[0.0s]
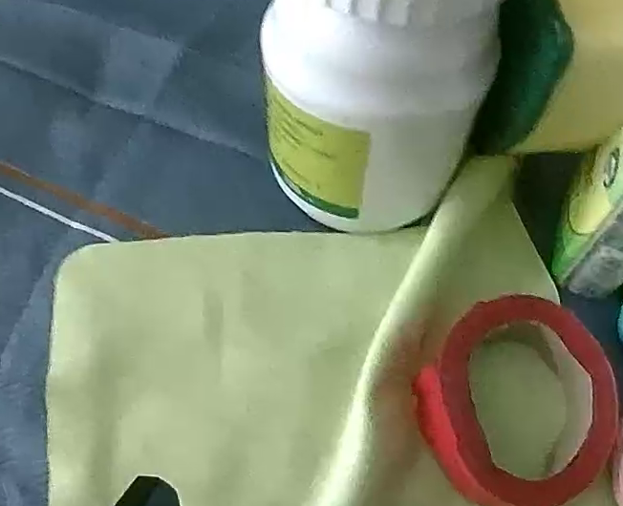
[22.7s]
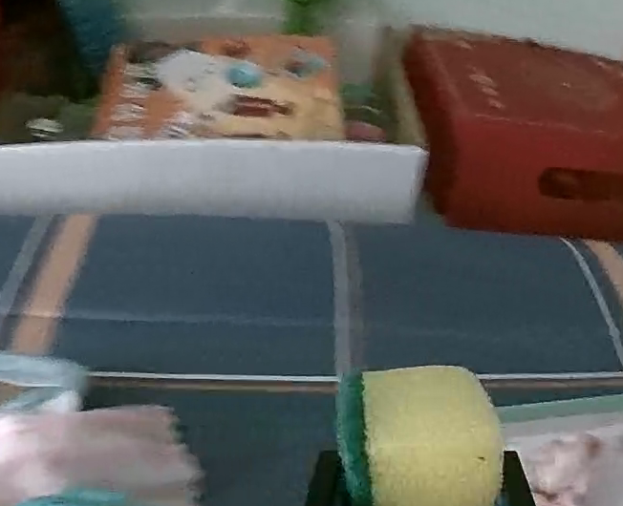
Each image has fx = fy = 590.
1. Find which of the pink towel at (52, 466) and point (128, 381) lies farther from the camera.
point (128, 381)
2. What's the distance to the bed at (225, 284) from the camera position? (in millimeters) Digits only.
402
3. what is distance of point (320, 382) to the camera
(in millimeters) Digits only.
345
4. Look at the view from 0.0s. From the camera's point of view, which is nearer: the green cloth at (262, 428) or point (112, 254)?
green cloth at (262, 428)
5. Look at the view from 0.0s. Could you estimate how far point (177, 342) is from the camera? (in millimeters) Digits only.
157
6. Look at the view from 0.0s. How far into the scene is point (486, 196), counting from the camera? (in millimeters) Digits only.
165
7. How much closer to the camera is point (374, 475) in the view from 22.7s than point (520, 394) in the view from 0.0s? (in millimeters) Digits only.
54
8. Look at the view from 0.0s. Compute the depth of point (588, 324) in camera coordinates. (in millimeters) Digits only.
164
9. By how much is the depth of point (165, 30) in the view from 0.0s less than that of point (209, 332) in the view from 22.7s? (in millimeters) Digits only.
157
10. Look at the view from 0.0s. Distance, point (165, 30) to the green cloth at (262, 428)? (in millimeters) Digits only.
153
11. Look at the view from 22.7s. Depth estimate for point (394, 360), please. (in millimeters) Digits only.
360
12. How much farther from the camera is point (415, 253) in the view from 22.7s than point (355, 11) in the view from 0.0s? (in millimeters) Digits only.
336
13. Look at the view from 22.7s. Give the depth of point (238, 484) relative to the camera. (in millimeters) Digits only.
292
